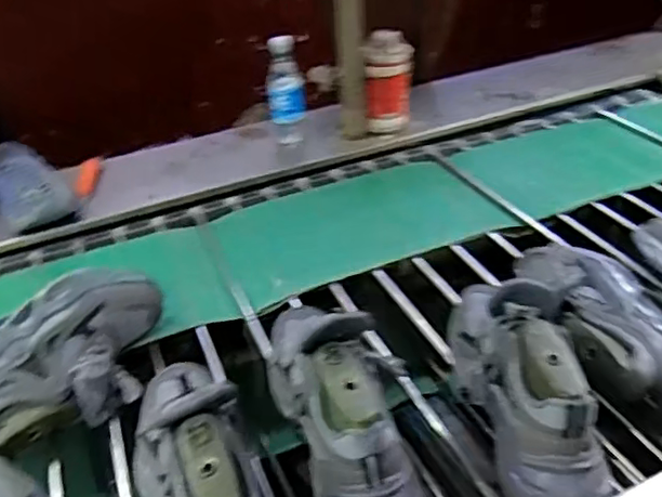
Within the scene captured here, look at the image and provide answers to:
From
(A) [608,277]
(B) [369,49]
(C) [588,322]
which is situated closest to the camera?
(C) [588,322]

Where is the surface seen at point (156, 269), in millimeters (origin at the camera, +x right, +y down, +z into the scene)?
(-275, 32, 1053)

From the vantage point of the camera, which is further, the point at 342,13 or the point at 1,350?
the point at 342,13

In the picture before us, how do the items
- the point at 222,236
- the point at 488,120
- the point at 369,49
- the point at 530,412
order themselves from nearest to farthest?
1. the point at 530,412
2. the point at 222,236
3. the point at 369,49
4. the point at 488,120

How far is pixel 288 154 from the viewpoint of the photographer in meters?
1.372

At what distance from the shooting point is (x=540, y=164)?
1.382 meters

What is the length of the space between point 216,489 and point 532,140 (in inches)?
42.54

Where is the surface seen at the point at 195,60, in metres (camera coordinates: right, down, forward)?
(-0.524, -0.726, 2.588)

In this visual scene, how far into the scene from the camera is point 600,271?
853mm

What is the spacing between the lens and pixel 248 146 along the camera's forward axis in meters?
1.373

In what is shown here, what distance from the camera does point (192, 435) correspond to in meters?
0.606

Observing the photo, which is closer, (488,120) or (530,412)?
(530,412)

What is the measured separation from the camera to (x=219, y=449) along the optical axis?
59.9 centimetres

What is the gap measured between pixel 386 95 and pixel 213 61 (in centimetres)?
145.5

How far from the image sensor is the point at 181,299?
987 millimetres

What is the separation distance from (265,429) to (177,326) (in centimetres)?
34.8

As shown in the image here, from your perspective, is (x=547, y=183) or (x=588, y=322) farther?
(x=547, y=183)

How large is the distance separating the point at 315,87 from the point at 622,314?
2.046 metres

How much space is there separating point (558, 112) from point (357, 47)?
0.497 meters

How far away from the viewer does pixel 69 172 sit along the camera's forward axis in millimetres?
1261

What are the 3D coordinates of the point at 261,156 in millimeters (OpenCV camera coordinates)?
(-143, -188, 1370)

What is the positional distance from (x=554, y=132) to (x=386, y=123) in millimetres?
359

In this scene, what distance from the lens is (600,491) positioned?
0.656 m
